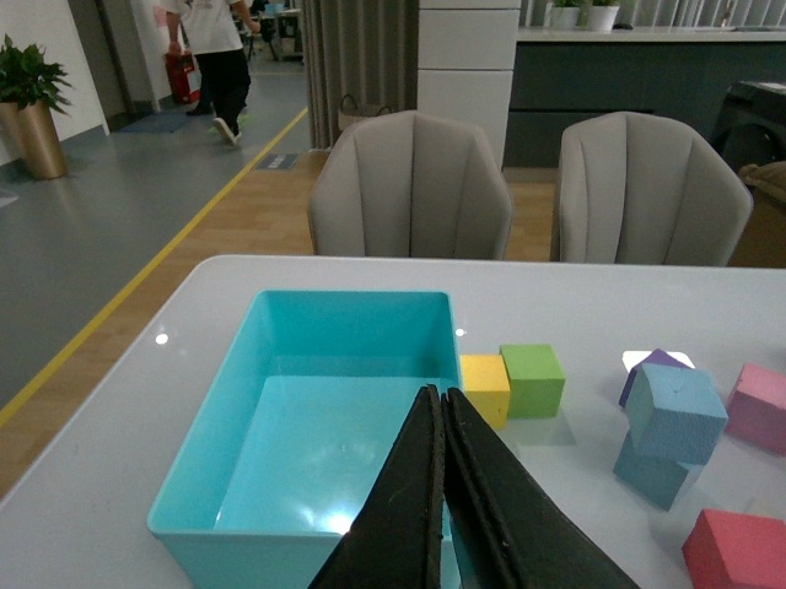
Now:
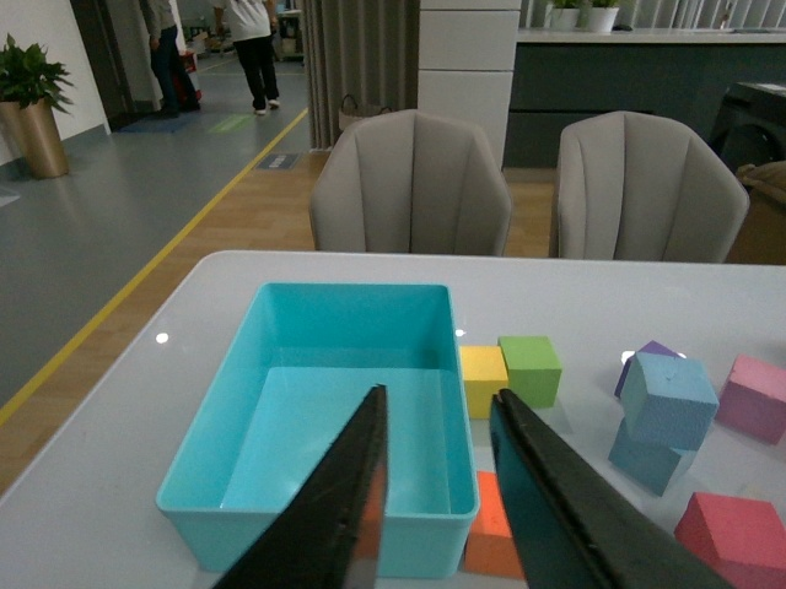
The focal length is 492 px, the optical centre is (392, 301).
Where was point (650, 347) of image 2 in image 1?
[656, 357]
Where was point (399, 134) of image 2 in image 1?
[398, 135]
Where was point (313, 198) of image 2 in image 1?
[312, 200]
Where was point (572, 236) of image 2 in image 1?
[574, 238]
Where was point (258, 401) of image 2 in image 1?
[255, 412]
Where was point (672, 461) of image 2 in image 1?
[679, 476]
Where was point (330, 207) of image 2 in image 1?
[329, 211]
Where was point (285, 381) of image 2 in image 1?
[282, 390]
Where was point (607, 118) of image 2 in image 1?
[608, 118]
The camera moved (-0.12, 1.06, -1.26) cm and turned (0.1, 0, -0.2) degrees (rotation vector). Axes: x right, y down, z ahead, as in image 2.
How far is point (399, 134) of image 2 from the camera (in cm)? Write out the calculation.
In image 1: (398, 135)
Lens distortion: small
Without the rotation = (398, 135) rotated by (-0.1, 0, 0.2) degrees = (399, 136)
Shift in y = 136 - 134 = 2 px, too small to triangulate
Estimated depth ~ 98.3 cm
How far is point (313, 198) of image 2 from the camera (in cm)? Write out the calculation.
In image 1: (312, 200)
Lens distortion: small
Without the rotation = (312, 200) rotated by (-0.1, 0, 0.2) degrees = (312, 201)
Shift in y = 201 - 198 = 3 px, too small to triangulate
Estimated depth ~ 98.0 cm
